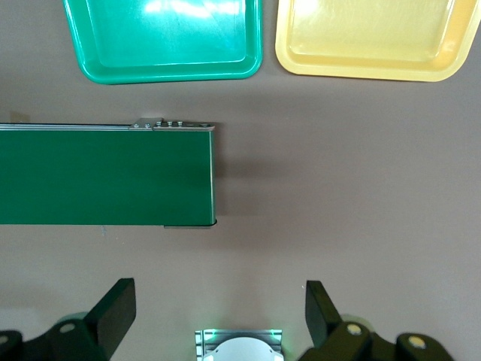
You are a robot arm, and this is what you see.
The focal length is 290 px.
Figure out the distance from the fingertips to the yellow tray at column 376, row 38. (in centimetres)
40.9 cm
Robot: what's my move to the green tray at column 161, row 38 in my own frame, on all axes (centimetres)?
9.9 cm to the left; 23.0 cm up; 27.0 cm forward
